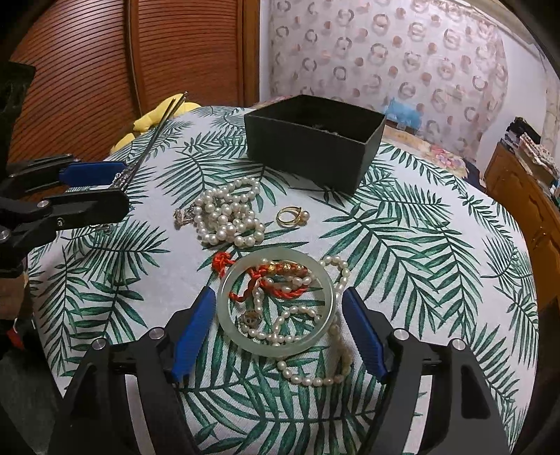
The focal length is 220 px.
For this image, determine the depth of point [293, 71].
A: 67.6 in
B: 32.4 in
A: 67.6 in
what is distance of point [164, 333] to the camera
A: 2.8 in
B: 5.2 in
C: 9.9 in
D: 1.5 in
A: 2.8 in
Depth of point [170, 345] from the viewer?
A: 1.2 in
B: 2.6 in
C: 1.8 in
B: 2.6 in
Point [128, 349] and point [186, 286]: distance?
A: 5.6 in
B: 3.0 in
B: 3.0 in
